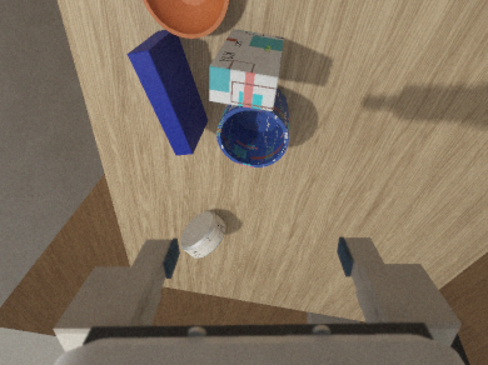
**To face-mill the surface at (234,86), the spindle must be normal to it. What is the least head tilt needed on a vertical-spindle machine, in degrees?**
0 degrees

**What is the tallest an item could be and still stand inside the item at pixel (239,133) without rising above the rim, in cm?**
7.3 cm

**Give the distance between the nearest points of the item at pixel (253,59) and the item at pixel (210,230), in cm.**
27.2 cm

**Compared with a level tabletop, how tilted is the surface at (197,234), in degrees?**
89 degrees

